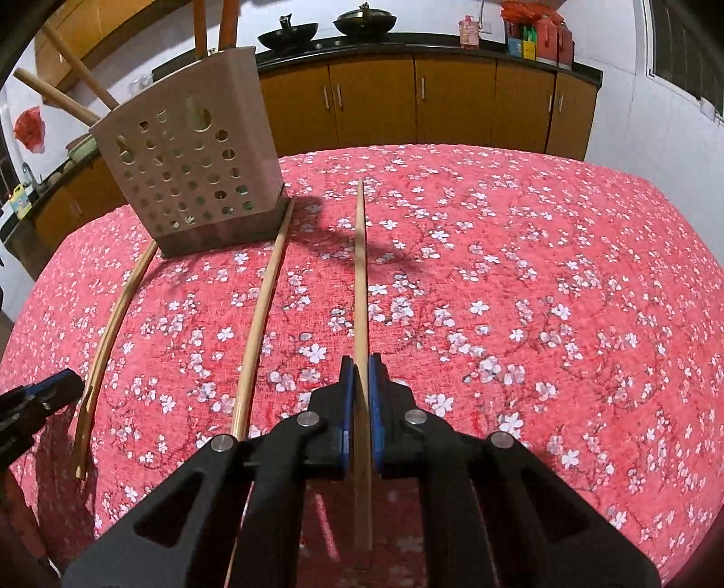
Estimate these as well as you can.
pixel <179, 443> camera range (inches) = 4.2
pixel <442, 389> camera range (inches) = 4.7
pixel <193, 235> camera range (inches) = 7.7
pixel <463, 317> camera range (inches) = 5.7
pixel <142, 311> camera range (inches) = 6.7
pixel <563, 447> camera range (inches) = 3.5
